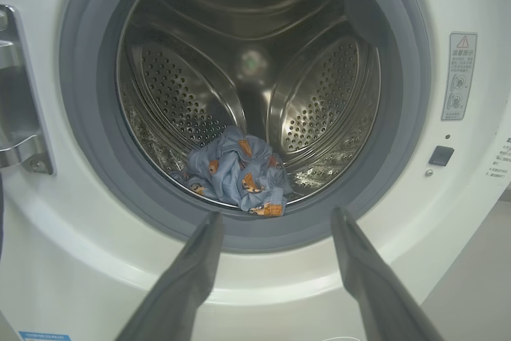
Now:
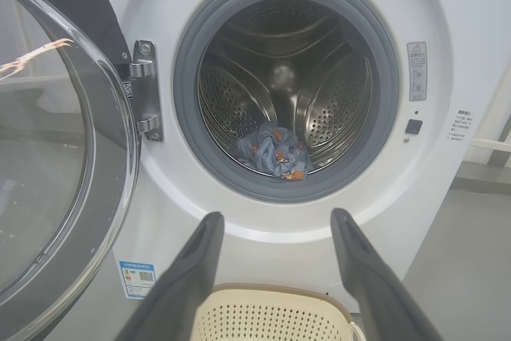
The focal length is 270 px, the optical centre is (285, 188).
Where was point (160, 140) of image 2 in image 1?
[48, 171]
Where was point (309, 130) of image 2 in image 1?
[285, 133]
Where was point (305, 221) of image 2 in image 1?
[283, 275]
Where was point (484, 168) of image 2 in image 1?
hidden
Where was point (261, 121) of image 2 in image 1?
[225, 121]
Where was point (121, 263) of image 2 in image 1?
[22, 334]
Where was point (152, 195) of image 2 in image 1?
[47, 253]
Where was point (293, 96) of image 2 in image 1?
[267, 92]
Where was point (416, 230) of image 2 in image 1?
[425, 282]
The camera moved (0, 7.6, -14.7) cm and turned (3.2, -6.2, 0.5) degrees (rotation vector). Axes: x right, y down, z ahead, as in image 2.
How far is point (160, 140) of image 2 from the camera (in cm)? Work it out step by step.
In image 1: (48, 171)
Lens distortion: too large to triangulate
Depth: about 41.7 cm
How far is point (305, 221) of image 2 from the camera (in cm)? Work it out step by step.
In image 1: (283, 275)
Lens distortion: small
Corrected for the turn = (283, 275) rotated by (-3.2, 6.2, -0.5) degrees = (313, 292)
Shift in y = 292 - 221 = 71 px
Pixels from centre = 292 - 188 = 104 px
Depth = (focal length * move down - pixels from centre * move ahead) / shift = (270 * 7.6 - 104 * (-14.7)) / 71 = (2052 - (-1528.8)) / 71 = 3580.8 / 71 = 50.4 cm
